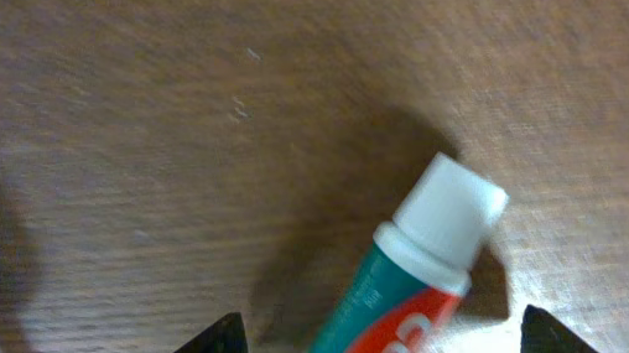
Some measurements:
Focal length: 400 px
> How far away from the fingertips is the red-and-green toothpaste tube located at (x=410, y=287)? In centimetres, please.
2.2 centimetres, roughly.
